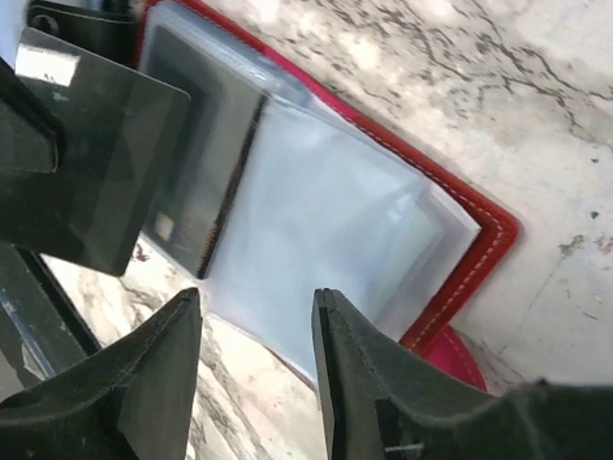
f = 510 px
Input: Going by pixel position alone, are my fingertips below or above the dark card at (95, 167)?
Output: below
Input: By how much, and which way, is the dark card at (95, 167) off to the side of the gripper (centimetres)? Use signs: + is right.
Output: -5.8
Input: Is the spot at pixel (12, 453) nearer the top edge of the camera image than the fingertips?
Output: no
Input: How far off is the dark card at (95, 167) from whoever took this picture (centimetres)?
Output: 17.6
